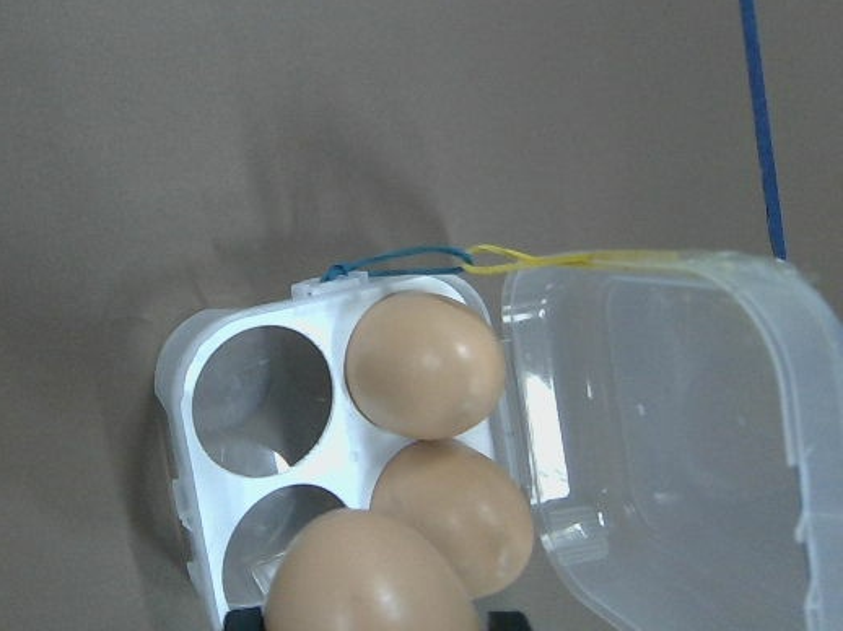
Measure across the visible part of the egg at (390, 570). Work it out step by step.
Actual size ~ 3.7 cm
Endpoints: (279, 570), (451, 570)
Apparent size = 451 - 279 = 172 px
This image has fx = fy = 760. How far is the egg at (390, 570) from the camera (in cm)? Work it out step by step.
Distance = focal length * actual size / apparent size = 760 * 3.7 / 172 = 16.3 cm
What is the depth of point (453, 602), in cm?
15.7
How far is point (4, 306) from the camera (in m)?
0.215
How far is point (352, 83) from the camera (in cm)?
26.1
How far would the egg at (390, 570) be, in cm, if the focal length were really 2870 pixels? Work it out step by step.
Distance = focal length * actual size / apparent size = 2870 * 3.7 / 172 = 61.7 cm
